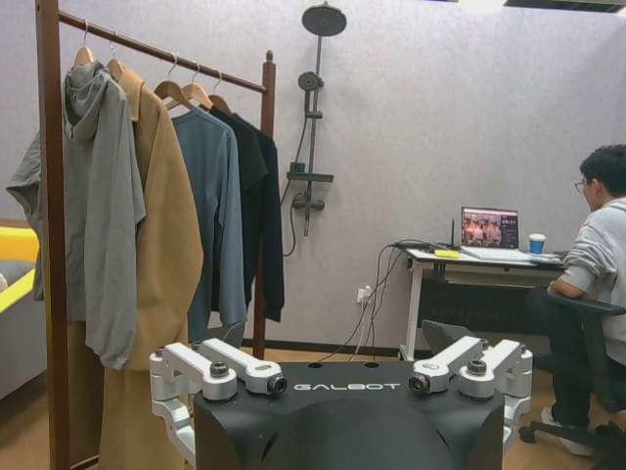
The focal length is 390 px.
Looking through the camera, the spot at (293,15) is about 2.21 m away.
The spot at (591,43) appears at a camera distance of 2.22 m.
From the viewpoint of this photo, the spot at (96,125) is 0.88 m away.
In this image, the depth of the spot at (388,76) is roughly 2.25 m.
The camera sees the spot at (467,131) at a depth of 2.29 m.
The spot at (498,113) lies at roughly 2.27 m from the camera.
